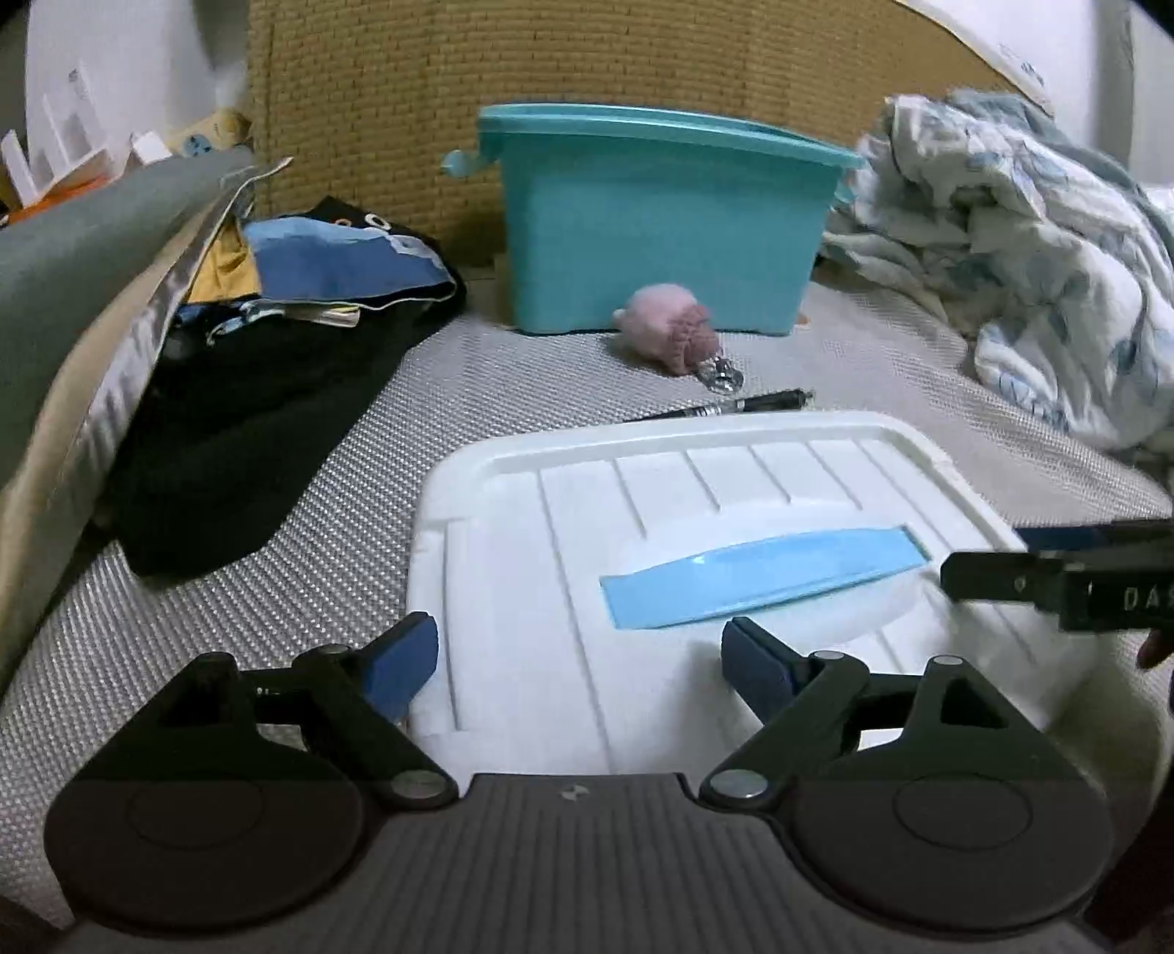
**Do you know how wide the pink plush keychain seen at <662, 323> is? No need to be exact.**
2 inches

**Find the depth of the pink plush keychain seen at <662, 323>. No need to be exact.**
12 inches

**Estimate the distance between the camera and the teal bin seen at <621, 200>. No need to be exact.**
12 inches

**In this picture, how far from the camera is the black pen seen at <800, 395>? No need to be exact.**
12 inches

